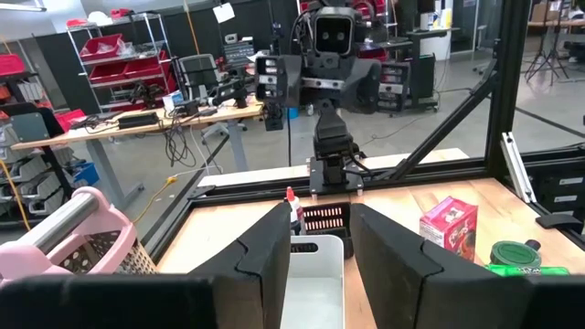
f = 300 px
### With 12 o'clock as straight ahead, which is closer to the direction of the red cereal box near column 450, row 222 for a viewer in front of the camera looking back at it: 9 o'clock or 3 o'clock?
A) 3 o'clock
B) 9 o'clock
B

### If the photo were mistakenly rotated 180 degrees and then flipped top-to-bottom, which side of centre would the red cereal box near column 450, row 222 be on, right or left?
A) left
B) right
A

